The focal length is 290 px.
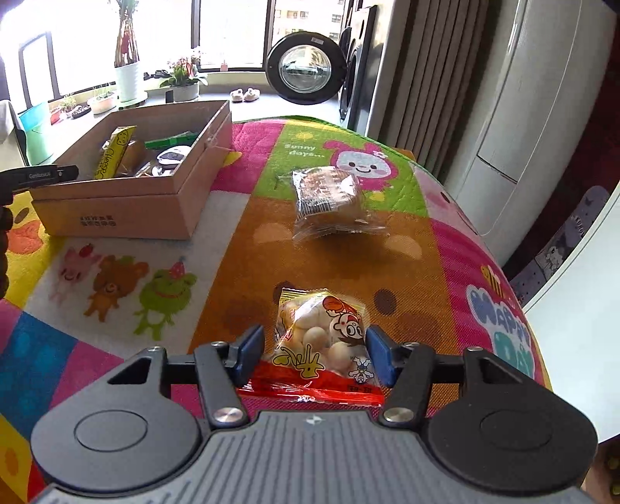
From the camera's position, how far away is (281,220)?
27.4cm

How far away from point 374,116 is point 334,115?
125.0 centimetres

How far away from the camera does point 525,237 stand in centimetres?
78.4

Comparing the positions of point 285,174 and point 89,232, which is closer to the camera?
point 89,232

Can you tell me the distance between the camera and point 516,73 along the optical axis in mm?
458

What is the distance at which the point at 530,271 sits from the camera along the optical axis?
815 millimetres

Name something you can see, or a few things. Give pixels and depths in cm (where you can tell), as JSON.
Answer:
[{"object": "brown cardboard box", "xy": [116, 209], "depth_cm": 21.3}, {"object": "red-and-yellow snack bag", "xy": [322, 345]}, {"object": "mat", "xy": [341, 240], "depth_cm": 26.1}, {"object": "yellow packet", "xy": [114, 153], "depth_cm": 26.0}, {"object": "brown-wrapped cake packet", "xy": [329, 198], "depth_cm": 25.0}]

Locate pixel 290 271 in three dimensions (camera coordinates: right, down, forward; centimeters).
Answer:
(-1.8, 0.9, 23.5)

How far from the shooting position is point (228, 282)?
0.726ft

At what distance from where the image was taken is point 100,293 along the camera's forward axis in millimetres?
196

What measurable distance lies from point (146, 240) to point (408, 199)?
28.2 centimetres

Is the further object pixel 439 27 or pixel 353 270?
pixel 439 27

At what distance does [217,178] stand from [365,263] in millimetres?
195

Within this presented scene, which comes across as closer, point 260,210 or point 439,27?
point 260,210

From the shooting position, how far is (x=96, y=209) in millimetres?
211

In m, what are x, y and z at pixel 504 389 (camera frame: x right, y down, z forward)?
(0.049, 0.033, 0.056)

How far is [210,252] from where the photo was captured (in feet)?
0.79

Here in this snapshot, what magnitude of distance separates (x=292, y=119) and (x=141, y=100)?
2.44 meters
